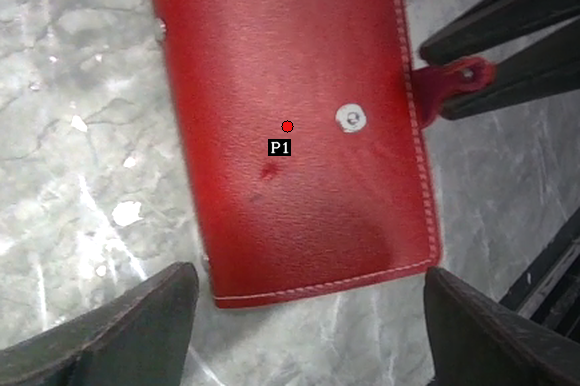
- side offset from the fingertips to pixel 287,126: 1.0 centimetres to the left
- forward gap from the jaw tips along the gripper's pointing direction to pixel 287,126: 4.0 centimetres
